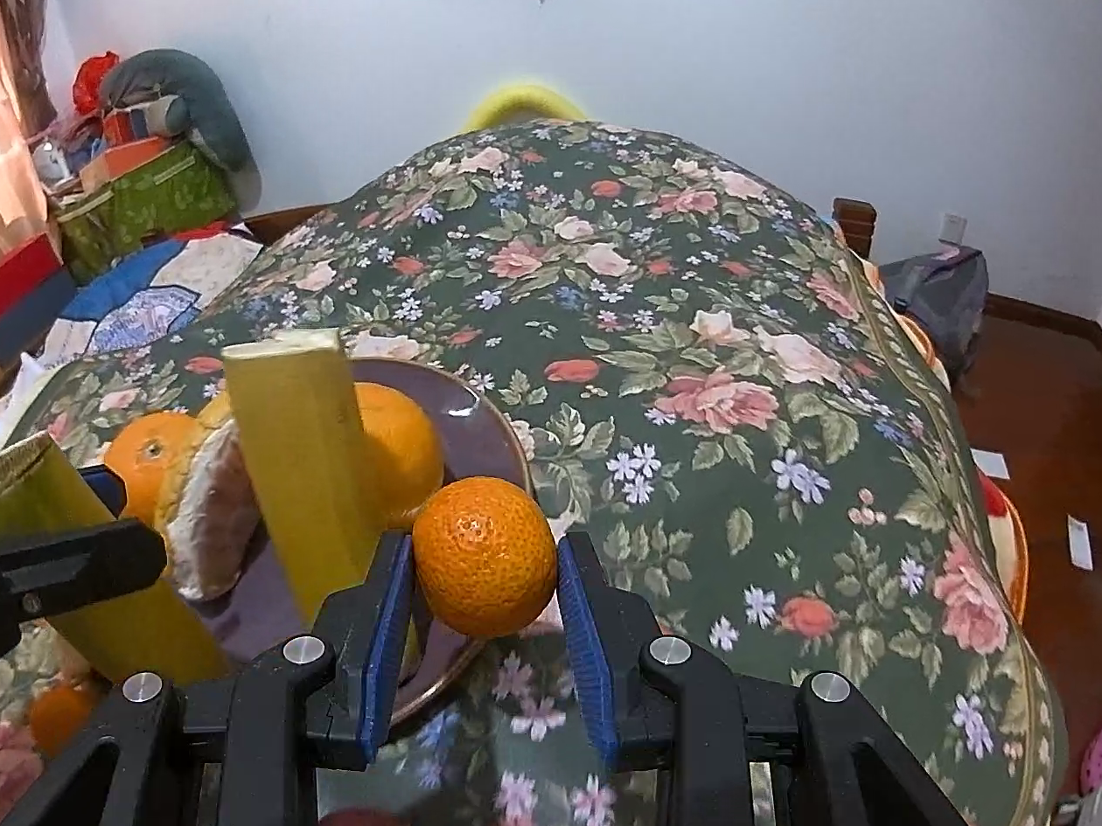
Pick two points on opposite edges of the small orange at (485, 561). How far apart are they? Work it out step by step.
Physical span ≈ 3.6 cm
Edges: (455, 482), (514, 633)
Apparent span = √((514 - 455)² + (633 - 482)²) = 162 px
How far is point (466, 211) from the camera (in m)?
0.456
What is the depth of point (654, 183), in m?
0.462
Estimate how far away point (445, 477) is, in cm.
21.0
